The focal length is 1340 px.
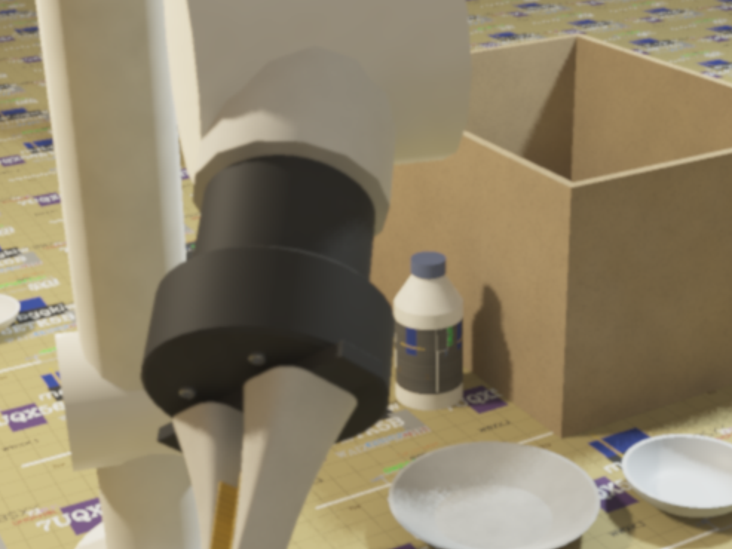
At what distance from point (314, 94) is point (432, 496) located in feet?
2.03

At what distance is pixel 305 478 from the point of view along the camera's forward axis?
39.5 cm

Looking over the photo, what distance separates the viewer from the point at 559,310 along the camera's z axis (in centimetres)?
106.8

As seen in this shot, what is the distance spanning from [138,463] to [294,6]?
1.517 feet

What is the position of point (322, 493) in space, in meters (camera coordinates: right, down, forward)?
(-0.033, 0.170, 1.039)

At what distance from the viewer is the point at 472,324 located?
3.930 ft

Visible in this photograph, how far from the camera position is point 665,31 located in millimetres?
2400

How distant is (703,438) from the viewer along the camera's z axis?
1.05 meters

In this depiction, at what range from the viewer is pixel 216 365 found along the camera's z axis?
0.41m

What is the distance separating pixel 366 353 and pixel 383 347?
0.02 meters

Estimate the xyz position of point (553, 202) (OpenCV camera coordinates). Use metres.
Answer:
(0.146, -0.056, 1.044)

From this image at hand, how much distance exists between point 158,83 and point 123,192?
2.54 inches

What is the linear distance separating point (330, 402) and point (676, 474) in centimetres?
70.1

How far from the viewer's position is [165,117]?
0.74m

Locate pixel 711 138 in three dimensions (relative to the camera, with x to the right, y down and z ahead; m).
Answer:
(0.336, -0.132, 1.301)

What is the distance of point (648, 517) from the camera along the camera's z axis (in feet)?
3.27

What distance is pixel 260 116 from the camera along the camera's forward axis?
1.448ft
